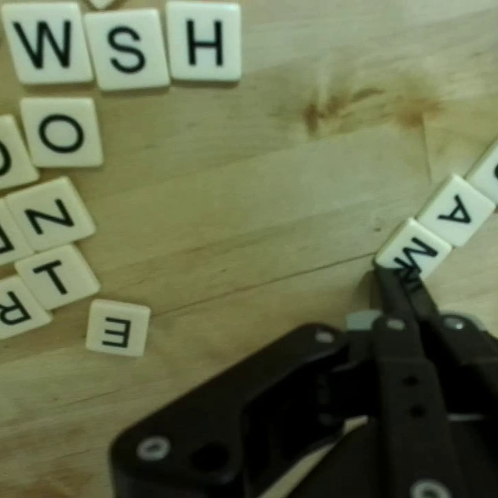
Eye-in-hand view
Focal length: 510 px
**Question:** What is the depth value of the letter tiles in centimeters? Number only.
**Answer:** 14.0

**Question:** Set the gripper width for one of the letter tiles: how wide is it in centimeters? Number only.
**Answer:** 1.9

